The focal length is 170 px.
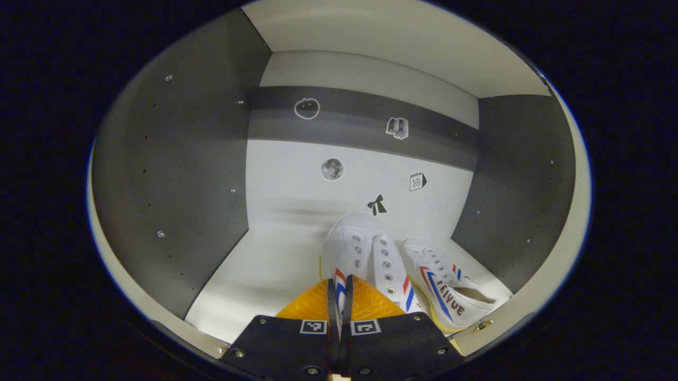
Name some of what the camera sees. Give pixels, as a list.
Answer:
- held shoe (354, 254)

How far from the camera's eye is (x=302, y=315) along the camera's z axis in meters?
0.068
